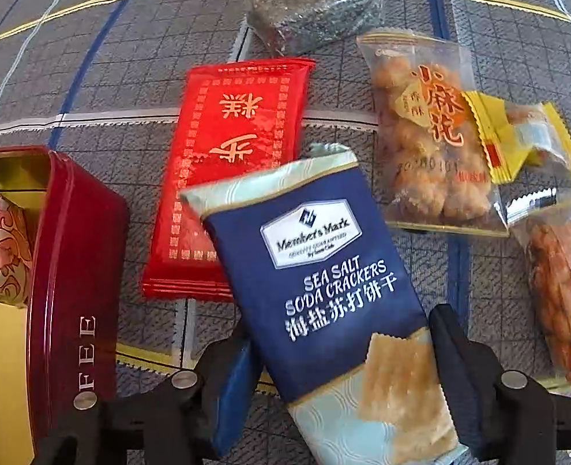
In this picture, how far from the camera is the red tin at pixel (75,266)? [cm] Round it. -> 11 cm.
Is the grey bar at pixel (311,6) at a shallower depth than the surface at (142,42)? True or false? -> True.
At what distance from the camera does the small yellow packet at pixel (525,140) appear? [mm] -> 106 mm.
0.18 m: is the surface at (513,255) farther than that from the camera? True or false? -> False.
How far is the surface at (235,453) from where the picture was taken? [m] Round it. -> 0.12 m.
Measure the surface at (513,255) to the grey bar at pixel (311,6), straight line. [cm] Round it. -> 14 cm.
